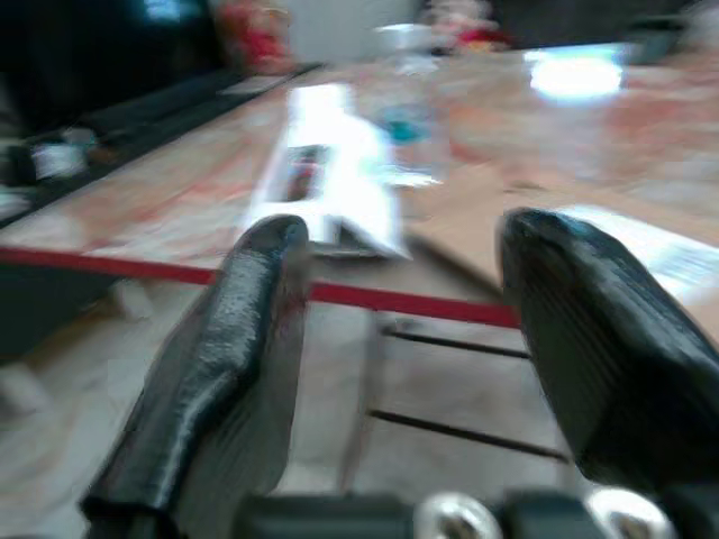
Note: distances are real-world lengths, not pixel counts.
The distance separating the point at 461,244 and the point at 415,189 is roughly 13.3 cm.
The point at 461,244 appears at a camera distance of 31.6 cm.
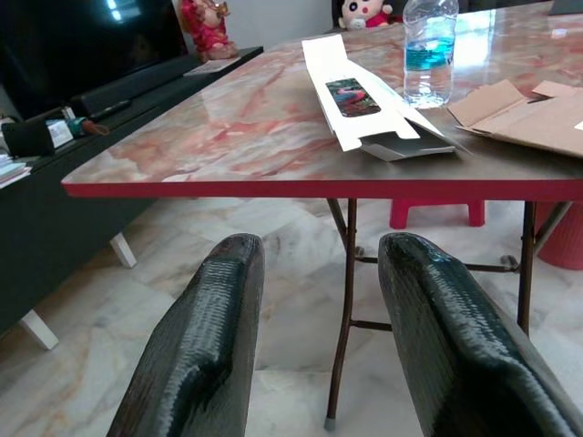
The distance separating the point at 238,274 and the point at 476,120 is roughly 35.4 cm.
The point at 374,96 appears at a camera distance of 37.4 cm.
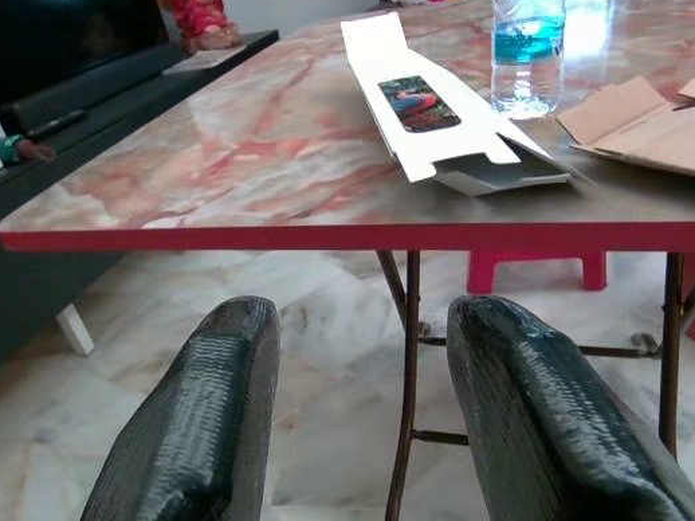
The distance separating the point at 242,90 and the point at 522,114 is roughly 40.1 cm.
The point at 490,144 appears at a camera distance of 30.7 cm.
